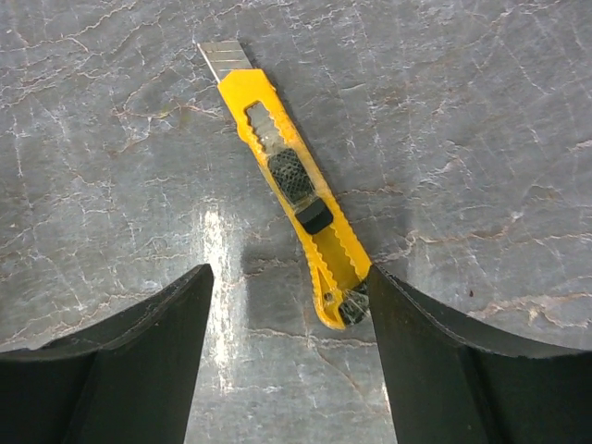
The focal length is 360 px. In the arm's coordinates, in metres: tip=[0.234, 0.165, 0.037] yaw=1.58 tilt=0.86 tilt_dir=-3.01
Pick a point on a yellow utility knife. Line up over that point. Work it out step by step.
Yellow utility knife: at (338, 259)
Going straight down, the gripper lands at: (297, 264)
Gap right in the picture ≈ 0.020 m
Gap up in the picture ≈ 0.004 m
Picture right, in the arm's axes = (cos(yaw), sin(yaw)) = (cos(1.58), sin(1.58)) = (-0.009, 1.000)
Picture up, in the arm's axes = (-sin(yaw), cos(yaw)) = (-1.000, -0.009)
Move = gap right · picture right + gap up · picture up = 0.020 · (-0.009, 1.000) + 0.004 · (-1.000, -0.009) = (-0.004, 0.020) m
New position = tip + move = (0.234, 0.165) + (-0.004, 0.020) = (0.230, 0.185) m
Length of the move = √((-0.004)² + 0.020²) = 0.02040 m
Lined up already (within 0.02 m)? 0.02040 ≥ 0.02, so no
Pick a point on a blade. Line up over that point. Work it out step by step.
Blade: at (225, 57)
Going straight down, the gripper lands at: (297, 264)
Gap right in the picture ≈ -0.034 m
Gap up in the picture ≈ 0.100 m
Picture right, in the arm's axes = (cos(yaw), sin(yaw)) = (cos(1.58), sin(1.58)) = (-0.009, 1.000)
Picture up, in the arm's axes = (-sin(yaw), cos(yaw)) = (-1.000, -0.009)
Move = gap right · picture right + gap up · picture up = -0.034 · (-0.009, 1.000) + 0.100 · (-1.000, -0.009) = (-0.100, -0.035) m
New position = tip + move = (0.234, 0.165) + (-0.100, -0.035) = (0.134, 0.130) m
Length of the move = √((-0.100)² + (-0.035)²) = 0.106 m
Lined up already (within 0.02 m)? 0.106 ≥ 0.02, so no
